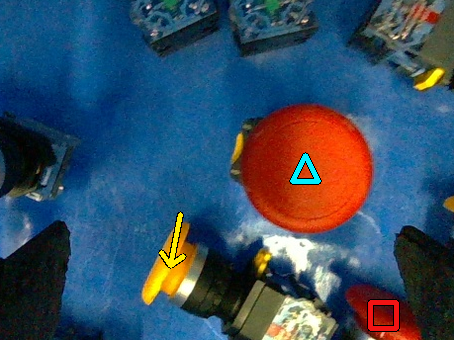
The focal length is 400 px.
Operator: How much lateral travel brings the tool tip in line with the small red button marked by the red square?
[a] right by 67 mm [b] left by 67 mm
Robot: a
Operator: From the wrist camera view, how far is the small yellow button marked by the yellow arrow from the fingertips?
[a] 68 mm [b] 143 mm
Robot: a
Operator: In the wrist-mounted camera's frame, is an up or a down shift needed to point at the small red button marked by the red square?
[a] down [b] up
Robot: a
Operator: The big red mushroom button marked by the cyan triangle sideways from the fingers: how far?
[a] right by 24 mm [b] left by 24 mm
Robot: a
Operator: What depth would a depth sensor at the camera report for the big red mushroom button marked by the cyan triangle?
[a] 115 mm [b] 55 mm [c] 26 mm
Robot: a
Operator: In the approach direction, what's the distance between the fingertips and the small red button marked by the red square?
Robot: 24 mm
